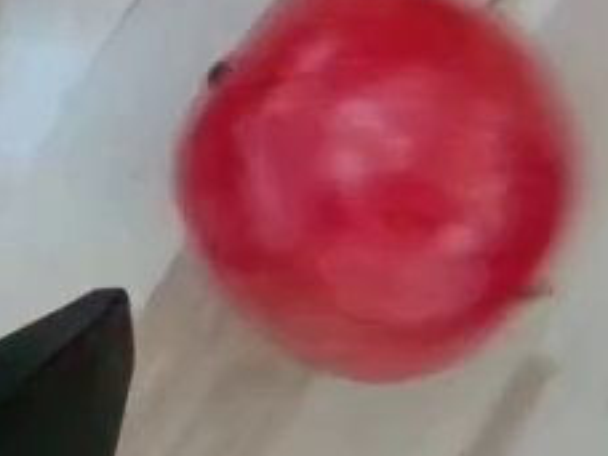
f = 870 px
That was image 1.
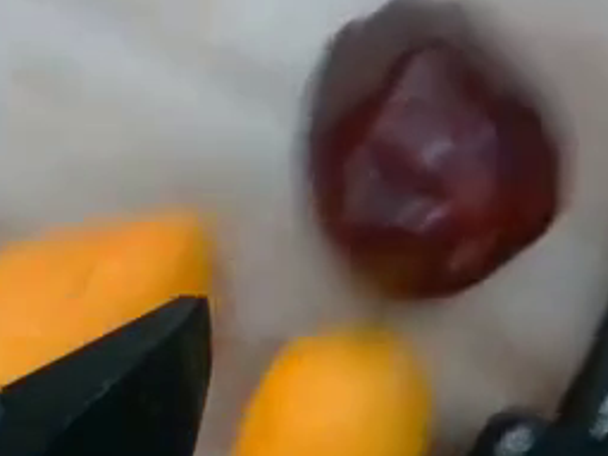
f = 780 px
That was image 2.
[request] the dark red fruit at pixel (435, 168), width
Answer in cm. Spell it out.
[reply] Seven centimetres.
